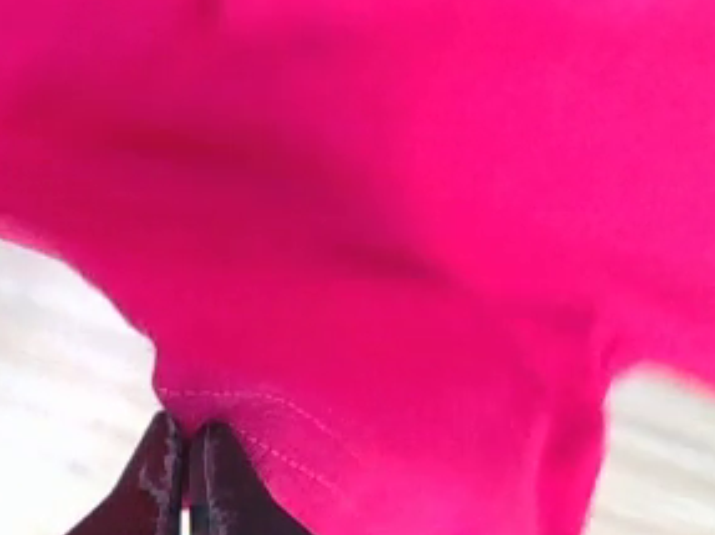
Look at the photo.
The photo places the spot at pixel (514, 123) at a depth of 263mm.
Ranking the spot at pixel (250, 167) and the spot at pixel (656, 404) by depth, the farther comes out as the spot at pixel (656, 404).
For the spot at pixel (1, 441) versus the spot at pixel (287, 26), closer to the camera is the spot at pixel (287, 26).
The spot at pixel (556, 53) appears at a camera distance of 258mm.
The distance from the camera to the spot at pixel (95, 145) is 251mm.
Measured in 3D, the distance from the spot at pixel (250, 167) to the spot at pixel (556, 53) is 82mm.
